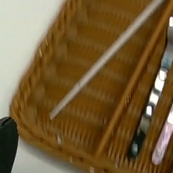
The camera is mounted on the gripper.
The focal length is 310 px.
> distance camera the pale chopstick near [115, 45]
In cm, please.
~37.5 cm
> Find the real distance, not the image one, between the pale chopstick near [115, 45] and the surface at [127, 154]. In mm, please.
~132 mm
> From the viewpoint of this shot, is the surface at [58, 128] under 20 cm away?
No
